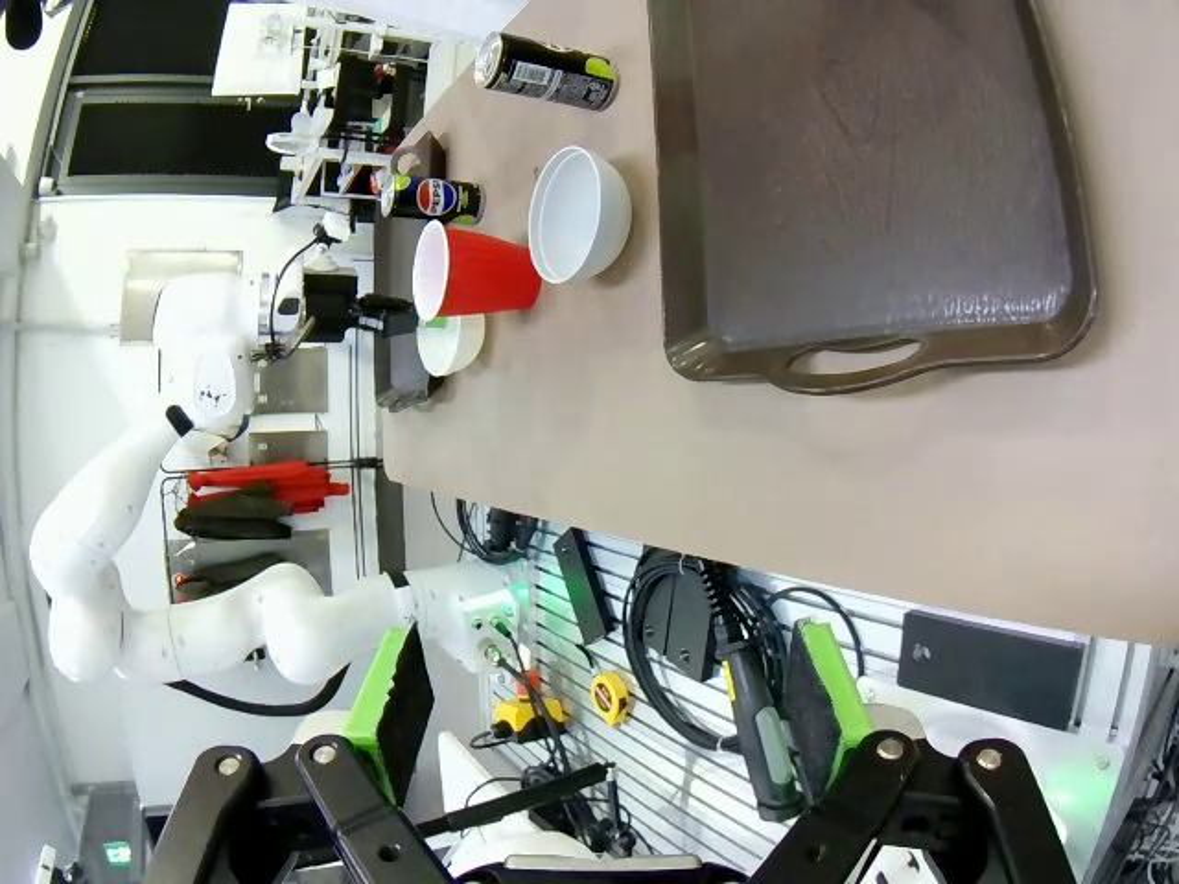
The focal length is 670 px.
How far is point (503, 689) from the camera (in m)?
1.024
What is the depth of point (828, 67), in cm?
33.9
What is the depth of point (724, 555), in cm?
45.4
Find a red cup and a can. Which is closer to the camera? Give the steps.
Red cup: pixel (468, 271), depth ≈ 59.4 cm
Can: pixel (518, 65), depth ≈ 47.1 cm
Compare the depths: 47.1 < 59.4
Closer: can
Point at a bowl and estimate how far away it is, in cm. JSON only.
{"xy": [579, 212], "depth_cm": 56.9}
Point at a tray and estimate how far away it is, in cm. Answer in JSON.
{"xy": [870, 185], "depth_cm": 32.8}
